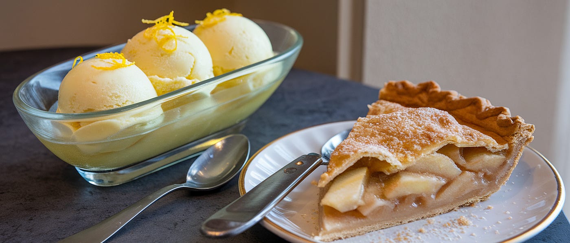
Side to side, the width of the pale yellow ice cream scoop located at (104, 96) is about 2.5 in.
Judging from the image, the apple pie filling located at (411, 183) is about 4.5 in long.
